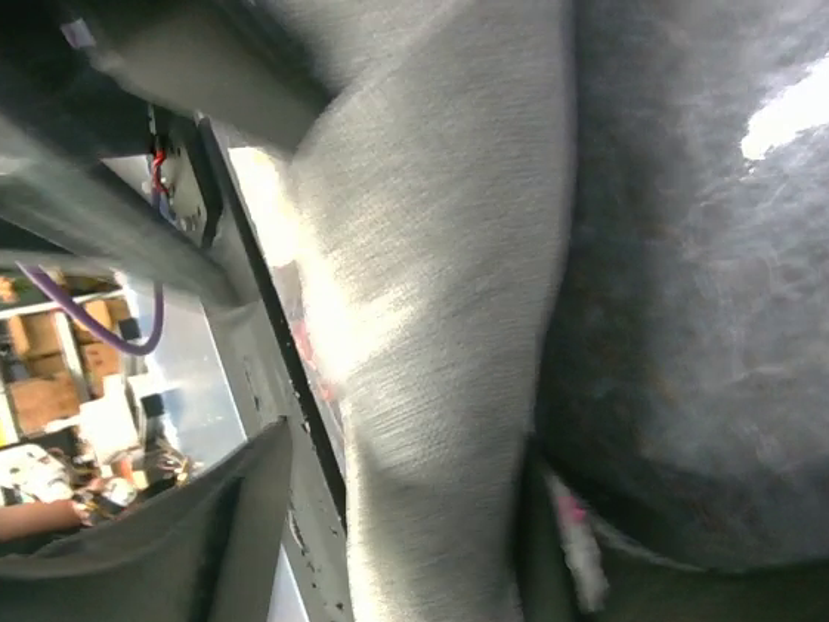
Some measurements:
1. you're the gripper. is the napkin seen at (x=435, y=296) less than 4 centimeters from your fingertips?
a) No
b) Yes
a)
